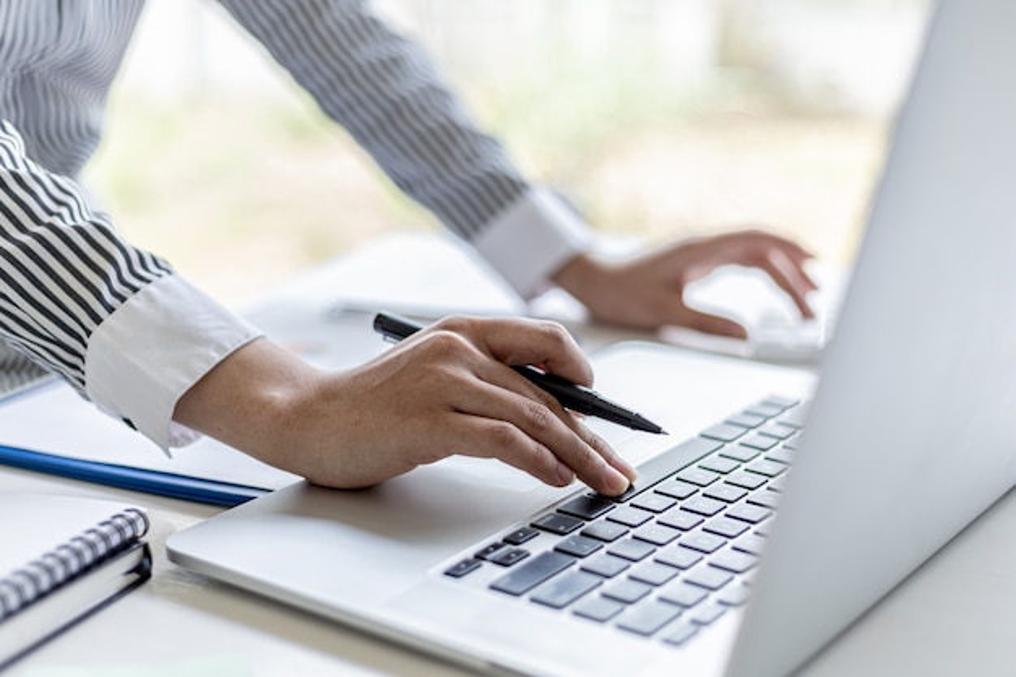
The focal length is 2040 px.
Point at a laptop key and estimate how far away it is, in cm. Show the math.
Position in the image: (667, 465)
Opposite edges: (609, 499), (716, 440)
Size in the image = sqrt((716 - 609)^2 + (499 - 440)^2) = 122 px
Real size ≈ 5.3 cm
Distance from the camera = focal length * real size / size in the image = 2040 * 5.3 / 122 = 88.6 cm
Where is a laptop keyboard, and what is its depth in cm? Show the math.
Position in the image: (658, 533)
Opposite edges: (447, 575), (794, 452)
Size in the image = sqrt((794 - 447)^2 + (575 - 452)^2) = 368 px
Real size ≈ 14.3 cm
Distance from the camera = focal length * real size / size in the image = 2040 * 14.3 / 368 = 79.3 cm
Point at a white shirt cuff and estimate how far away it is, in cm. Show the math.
Position in the image: (159, 354)
Opposite edges: (109, 413), (208, 297)
Size in the image = sqrt((208 - 109)^2 + (413 - 297)^2) = 153 px
Real size ≈ 6.6 cm
Distance from the camera = focal length * real size / size in the image = 2040 * 6.6 / 153 = 88.0 cm
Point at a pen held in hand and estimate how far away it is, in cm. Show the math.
Position in the image: (542, 382)
Opposite edges: (374, 320), (662, 431)
Size in the image = sqrt((662 - 374)^2 + (431 - 320)^2) = 309 px
Real size ≈ 13.3 cm
Distance from the camera = focal length * real size / size in the image = 2040 * 13.3 / 309 = 87.8 cm
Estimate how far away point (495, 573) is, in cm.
76.6
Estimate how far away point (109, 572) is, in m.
0.774
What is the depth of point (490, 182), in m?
1.232
